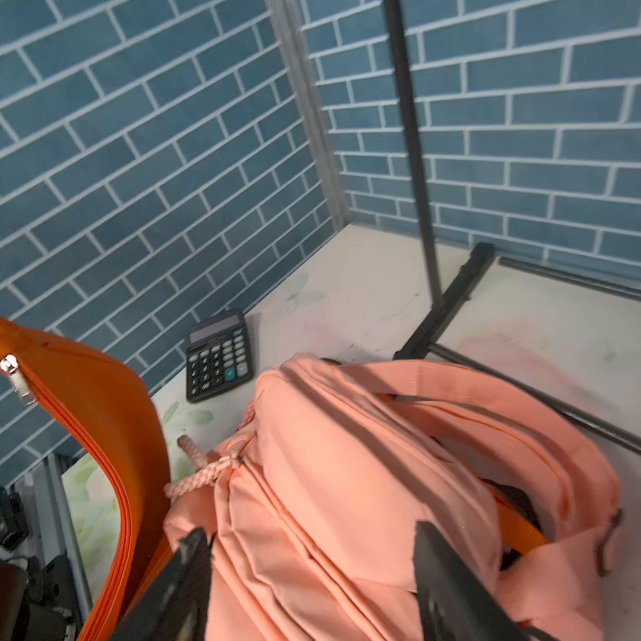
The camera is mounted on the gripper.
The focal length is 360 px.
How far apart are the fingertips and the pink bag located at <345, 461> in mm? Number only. 184
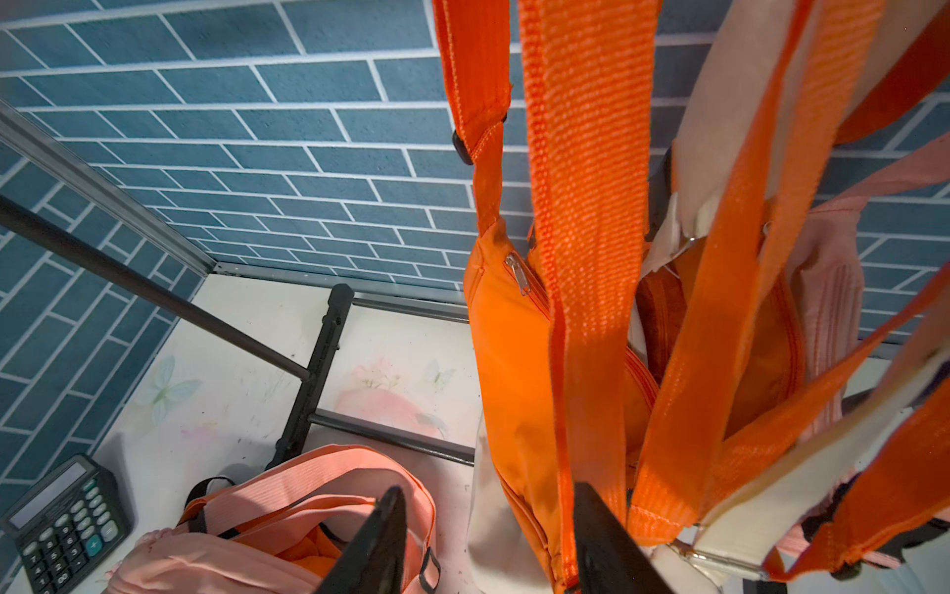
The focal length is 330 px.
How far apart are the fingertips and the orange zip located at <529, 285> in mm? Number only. 208
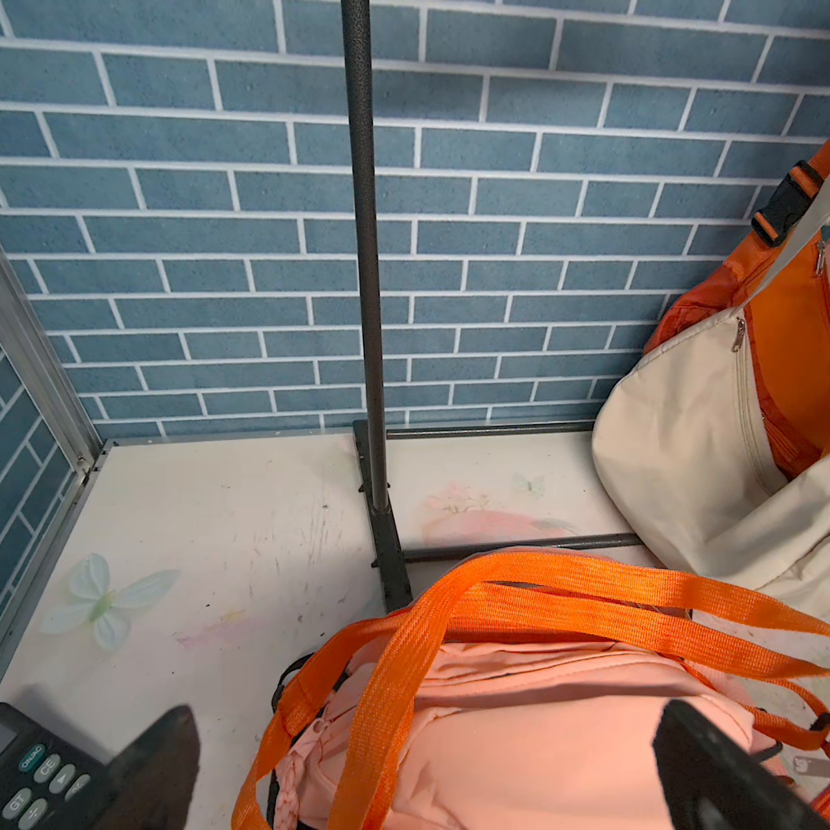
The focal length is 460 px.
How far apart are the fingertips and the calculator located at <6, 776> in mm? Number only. 405
